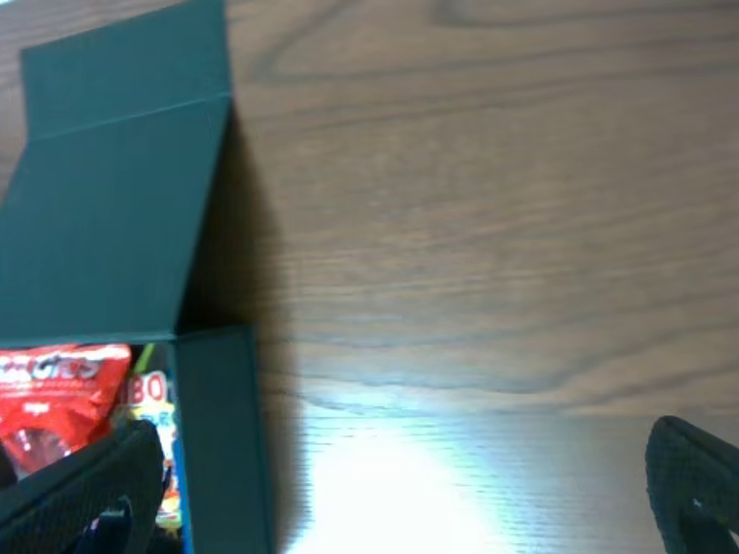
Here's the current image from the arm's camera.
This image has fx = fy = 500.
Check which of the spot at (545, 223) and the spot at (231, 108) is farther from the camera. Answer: The spot at (231, 108).
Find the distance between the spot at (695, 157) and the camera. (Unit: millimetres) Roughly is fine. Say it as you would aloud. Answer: Two hundred sixty-seven millimetres.
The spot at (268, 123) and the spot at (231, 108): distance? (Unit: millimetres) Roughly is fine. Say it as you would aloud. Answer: Thirty-three millimetres.
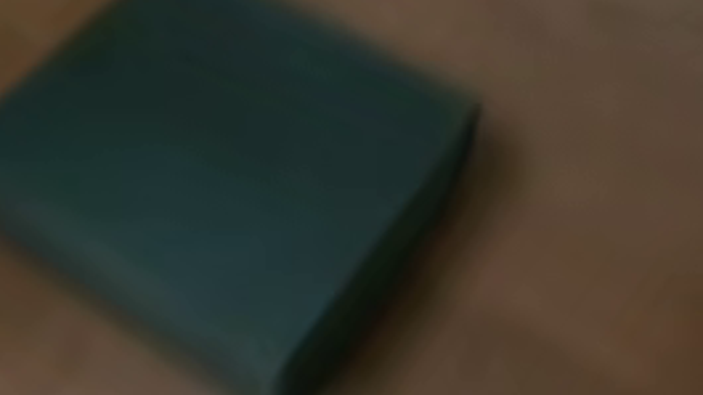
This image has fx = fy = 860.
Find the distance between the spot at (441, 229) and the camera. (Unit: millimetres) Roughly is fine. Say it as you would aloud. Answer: Four hundred ninety-six millimetres.
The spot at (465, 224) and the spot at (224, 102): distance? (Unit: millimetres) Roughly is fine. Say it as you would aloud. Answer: One hundred fifty-nine millimetres.
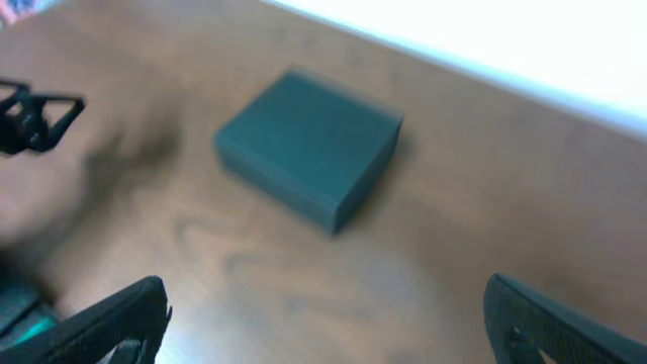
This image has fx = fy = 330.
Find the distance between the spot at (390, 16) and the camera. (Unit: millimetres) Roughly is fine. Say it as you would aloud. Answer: Seven hundred five millimetres.
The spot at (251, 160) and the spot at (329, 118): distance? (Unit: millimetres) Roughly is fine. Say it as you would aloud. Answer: One hundred twenty-five millimetres.
